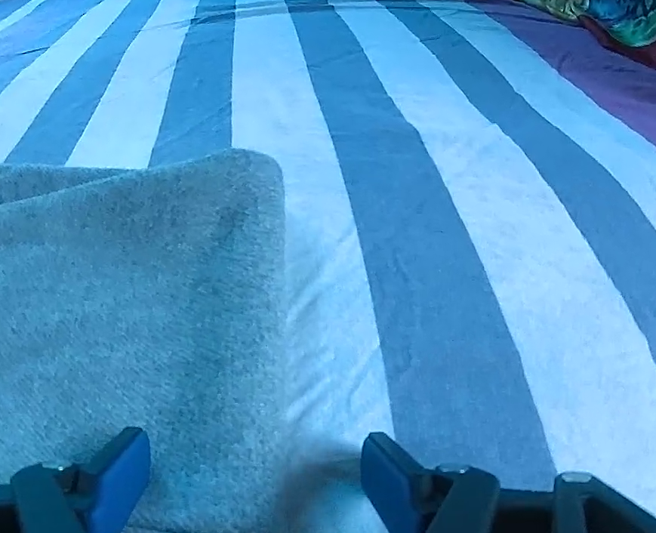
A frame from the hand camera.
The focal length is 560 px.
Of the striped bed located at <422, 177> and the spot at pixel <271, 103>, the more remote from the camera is the spot at pixel <271, 103>.
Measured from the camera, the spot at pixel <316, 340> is 18.0 cm away.
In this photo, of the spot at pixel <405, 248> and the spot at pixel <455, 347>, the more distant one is the spot at pixel <405, 248>.
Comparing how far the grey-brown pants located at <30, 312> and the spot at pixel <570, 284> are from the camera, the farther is the spot at pixel <570, 284>.
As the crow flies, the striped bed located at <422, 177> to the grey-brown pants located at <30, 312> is 18.0 cm.
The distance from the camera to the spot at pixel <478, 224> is 23.3 cm.
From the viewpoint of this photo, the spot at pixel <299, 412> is 15.6 cm away.
